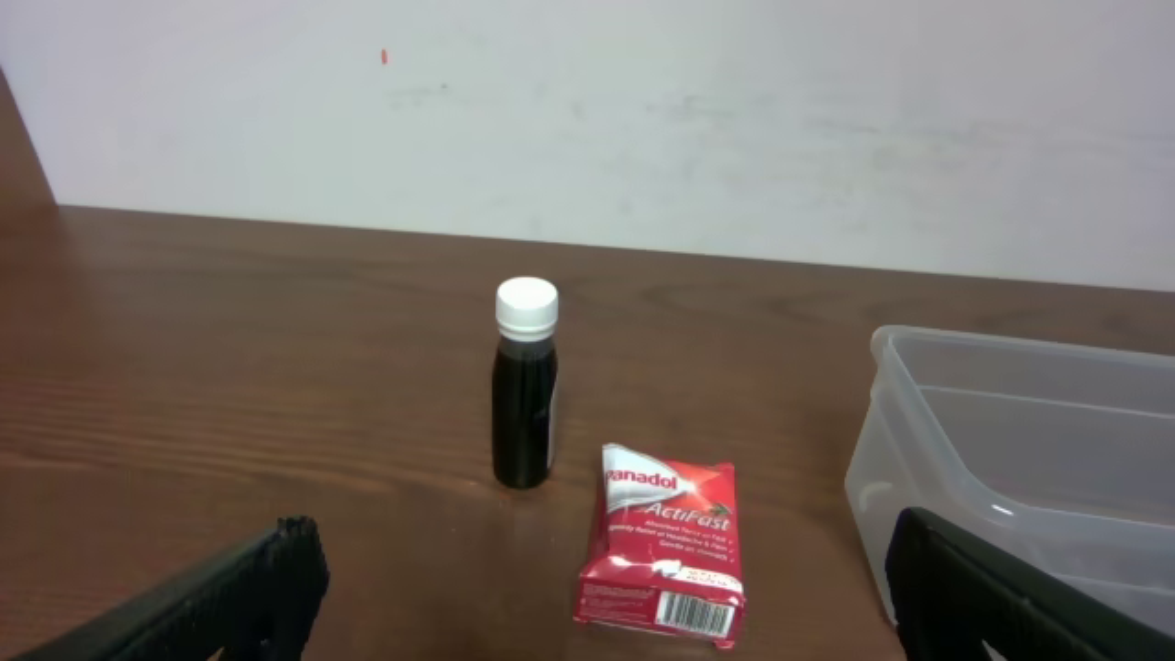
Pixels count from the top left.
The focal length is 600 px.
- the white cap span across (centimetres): 2.8
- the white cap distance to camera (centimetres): 28.0
